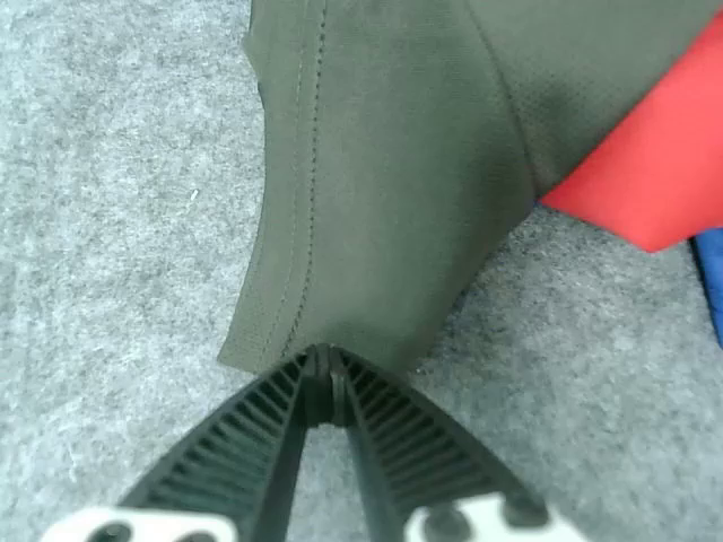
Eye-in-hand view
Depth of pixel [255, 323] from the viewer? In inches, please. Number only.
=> 6.7
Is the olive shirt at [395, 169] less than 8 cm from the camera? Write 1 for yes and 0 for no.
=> 0
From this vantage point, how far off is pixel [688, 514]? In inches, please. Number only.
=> 6.6
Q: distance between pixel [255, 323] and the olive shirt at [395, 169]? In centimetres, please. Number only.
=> 6.8
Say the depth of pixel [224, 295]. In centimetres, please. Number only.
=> 17.2
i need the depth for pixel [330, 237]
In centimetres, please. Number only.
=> 16.2
